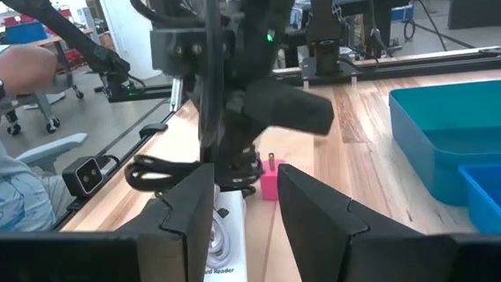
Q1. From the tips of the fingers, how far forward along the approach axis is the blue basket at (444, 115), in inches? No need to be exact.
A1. Roughly 12 in.

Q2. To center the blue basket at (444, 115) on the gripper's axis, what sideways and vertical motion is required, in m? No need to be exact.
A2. Aligning the claw with the blue basket at (444, 115) in the gripper's own frame takes 0.32 m to the right and 0.08 m down.

